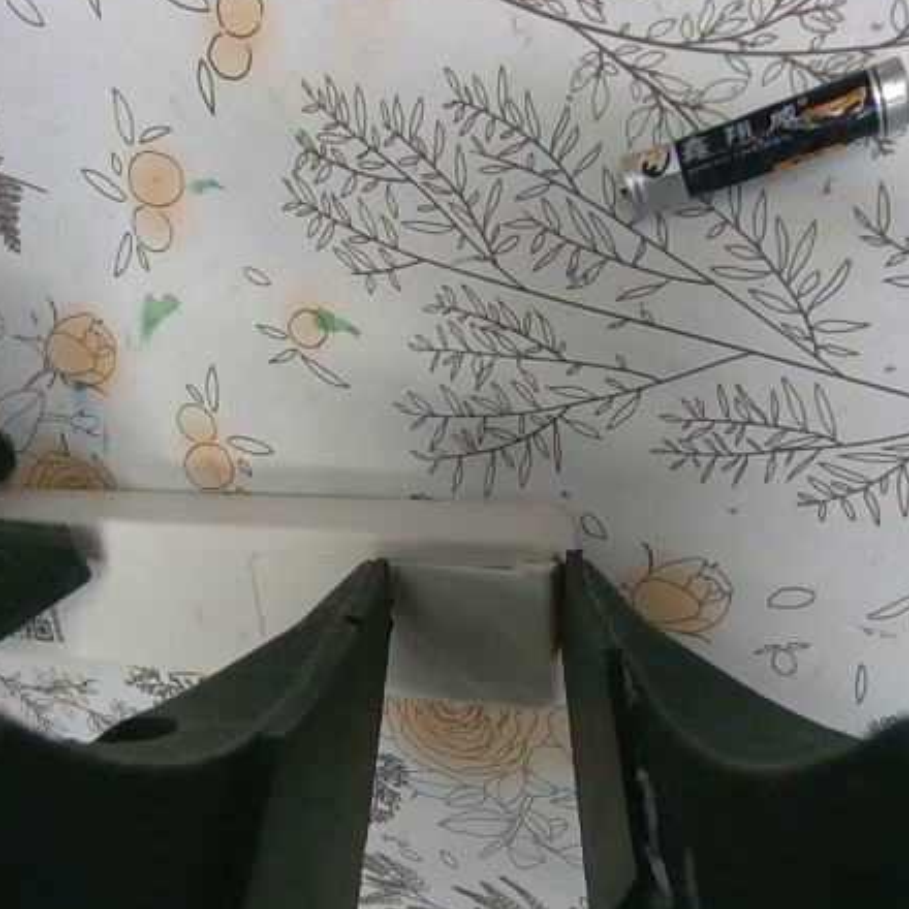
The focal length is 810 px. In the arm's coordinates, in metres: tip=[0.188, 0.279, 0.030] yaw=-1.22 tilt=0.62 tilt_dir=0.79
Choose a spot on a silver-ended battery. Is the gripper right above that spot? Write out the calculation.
Silver-ended battery: at (866, 104)
Where the gripper would land: (476, 580)
Error right in the image ≈ 0.057 m
Error up in the image ≈ 0.079 m
Image right, in the arm's axes = (cos(yaw), sin(yaw)) = (cos(-1.22), sin(-1.22)) = (0.344, -0.939)
Image up, in the arm's axes = (-sin(yaw), cos(yaw)) = (0.939, 0.344)
Move = error right * image right + error up * image up = 0.057 * (0.344, -0.939) + 0.079 * (0.939, 0.344) = (0.094, -0.026) m
New position = tip + move = (0.188, 0.279) + (0.094, -0.026) = (0.282, 0.253) m
Distance to move = sqrt(0.094^2 + (-0.026)^2) = 0.098 m
Lined up (within 0.02 m)? 0.098 >= 0.02, so no
